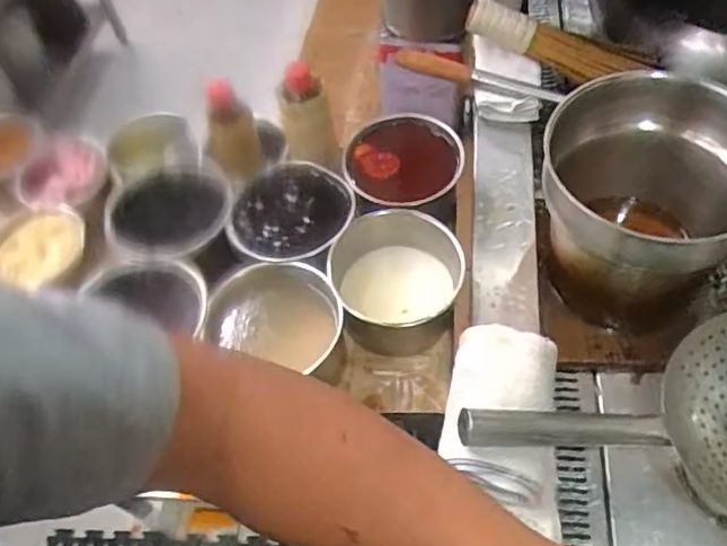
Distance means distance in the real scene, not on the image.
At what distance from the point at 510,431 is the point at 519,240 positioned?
27.9 cm

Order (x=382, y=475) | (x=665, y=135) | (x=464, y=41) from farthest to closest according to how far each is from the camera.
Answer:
(x=464, y=41) → (x=665, y=135) → (x=382, y=475)

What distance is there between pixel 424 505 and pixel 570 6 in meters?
1.050

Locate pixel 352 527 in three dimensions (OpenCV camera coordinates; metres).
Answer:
(-0.005, 0.132, 0.333)

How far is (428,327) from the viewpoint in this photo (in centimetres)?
76.7

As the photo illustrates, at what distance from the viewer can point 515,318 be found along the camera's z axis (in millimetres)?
738

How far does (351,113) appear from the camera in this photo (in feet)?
7.066

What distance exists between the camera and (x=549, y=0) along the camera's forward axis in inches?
44.01

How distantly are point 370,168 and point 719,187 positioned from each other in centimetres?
41.9

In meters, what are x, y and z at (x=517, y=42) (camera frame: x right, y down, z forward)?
(0.227, -0.337, 0.921)

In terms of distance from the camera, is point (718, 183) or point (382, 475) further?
point (718, 183)

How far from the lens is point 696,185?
0.744m

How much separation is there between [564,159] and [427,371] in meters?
0.308

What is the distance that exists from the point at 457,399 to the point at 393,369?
0.150 metres

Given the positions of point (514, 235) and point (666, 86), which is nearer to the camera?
point (666, 86)

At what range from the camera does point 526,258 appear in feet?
2.521

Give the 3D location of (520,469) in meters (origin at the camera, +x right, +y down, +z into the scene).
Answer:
(0.146, 0.183, 0.588)

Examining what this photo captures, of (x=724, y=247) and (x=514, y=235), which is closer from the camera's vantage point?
(x=724, y=247)

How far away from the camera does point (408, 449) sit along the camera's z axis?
351 mm

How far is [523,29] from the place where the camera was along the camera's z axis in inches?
35.68

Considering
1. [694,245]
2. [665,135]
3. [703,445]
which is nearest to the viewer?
[694,245]

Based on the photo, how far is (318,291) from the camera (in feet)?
2.476

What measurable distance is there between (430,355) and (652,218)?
317mm
